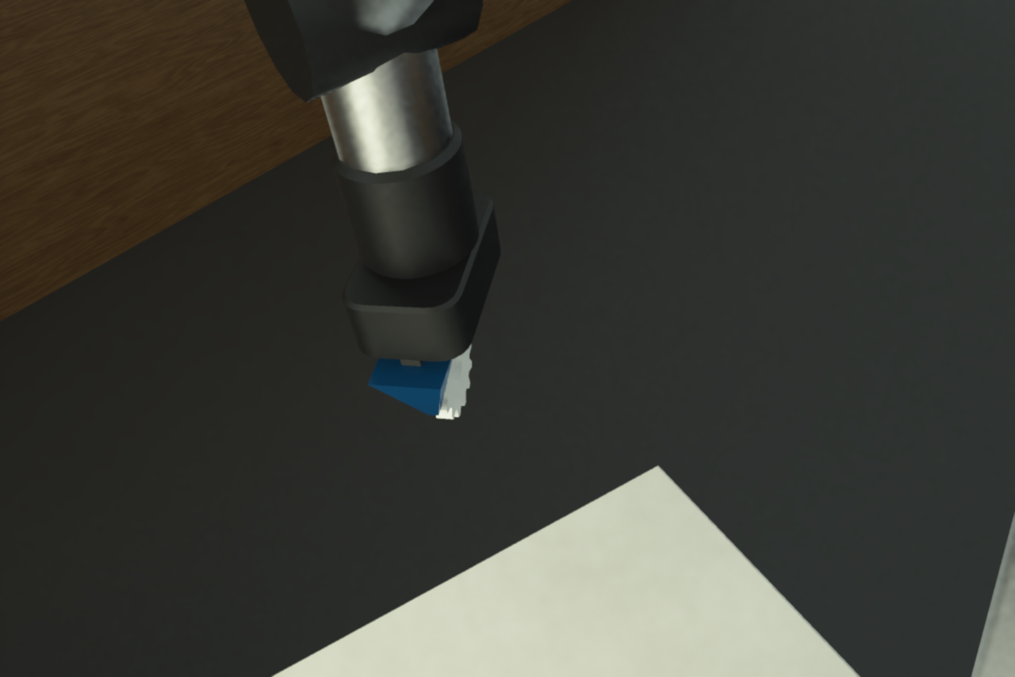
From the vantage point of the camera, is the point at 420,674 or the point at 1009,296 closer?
the point at 420,674

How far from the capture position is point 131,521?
176.1cm

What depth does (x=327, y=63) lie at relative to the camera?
314 mm

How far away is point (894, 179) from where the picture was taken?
2192mm

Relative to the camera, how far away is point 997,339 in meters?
1.70

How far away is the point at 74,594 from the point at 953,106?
8.145ft

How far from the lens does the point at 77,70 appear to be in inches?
94.50

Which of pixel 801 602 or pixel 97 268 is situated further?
pixel 97 268

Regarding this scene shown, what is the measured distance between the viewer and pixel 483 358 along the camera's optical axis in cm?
194.9

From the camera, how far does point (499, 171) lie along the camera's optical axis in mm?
2616

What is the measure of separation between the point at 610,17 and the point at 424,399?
331.1 centimetres

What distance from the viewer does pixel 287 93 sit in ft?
9.45

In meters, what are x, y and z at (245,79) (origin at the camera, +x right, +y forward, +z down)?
(-0.837, 2.758, -0.827)

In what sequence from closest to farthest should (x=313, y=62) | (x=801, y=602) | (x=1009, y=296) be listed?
1. (x=313, y=62)
2. (x=801, y=602)
3. (x=1009, y=296)

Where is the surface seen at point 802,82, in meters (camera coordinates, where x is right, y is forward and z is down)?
(0.923, 2.697, -0.802)

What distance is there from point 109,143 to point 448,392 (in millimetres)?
2426

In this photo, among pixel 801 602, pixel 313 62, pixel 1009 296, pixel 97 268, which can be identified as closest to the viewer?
pixel 313 62

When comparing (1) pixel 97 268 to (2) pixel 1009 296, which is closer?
(2) pixel 1009 296

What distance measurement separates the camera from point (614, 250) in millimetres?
2182

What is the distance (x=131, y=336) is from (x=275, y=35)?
2164mm

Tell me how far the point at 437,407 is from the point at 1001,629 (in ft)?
1.04

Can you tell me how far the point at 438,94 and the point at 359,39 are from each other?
0.172 feet

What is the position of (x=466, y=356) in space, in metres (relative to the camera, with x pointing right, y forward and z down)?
(-0.024, 0.501, 0.010)
